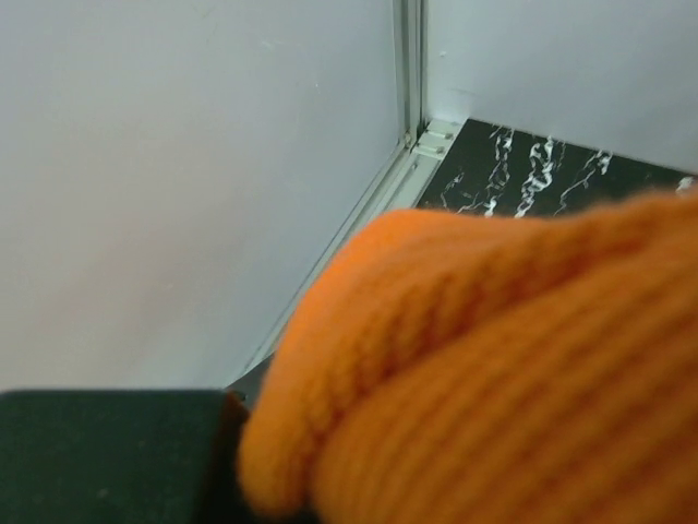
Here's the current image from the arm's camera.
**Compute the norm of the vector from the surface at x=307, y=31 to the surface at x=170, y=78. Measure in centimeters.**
14.4 cm

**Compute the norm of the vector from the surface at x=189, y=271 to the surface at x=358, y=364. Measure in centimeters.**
30.5 cm

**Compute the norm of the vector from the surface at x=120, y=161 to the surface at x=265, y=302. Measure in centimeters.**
23.1 cm

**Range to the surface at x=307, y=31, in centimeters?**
35.7 cm, roughly.

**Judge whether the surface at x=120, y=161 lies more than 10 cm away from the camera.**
yes

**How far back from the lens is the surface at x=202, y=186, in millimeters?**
The depth is 320 mm.

